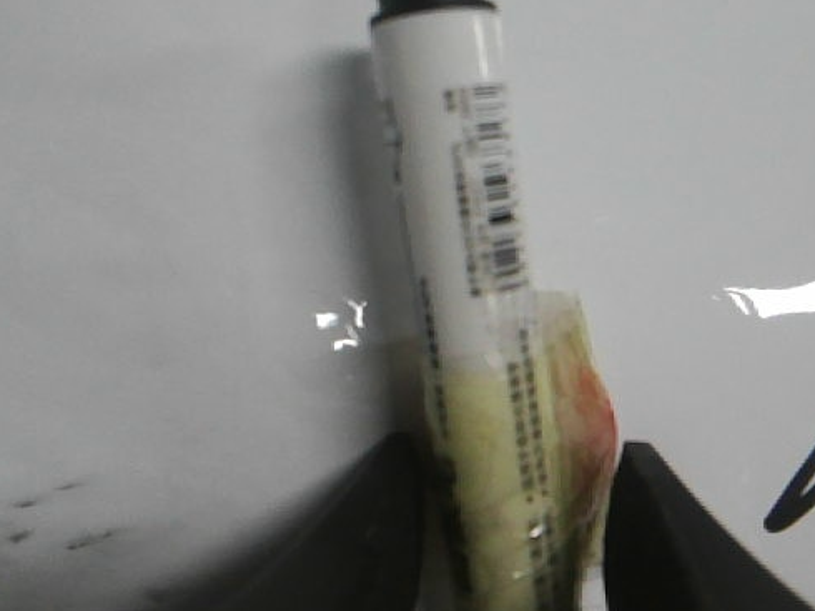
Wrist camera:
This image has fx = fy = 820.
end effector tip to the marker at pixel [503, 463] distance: 0.02 m.
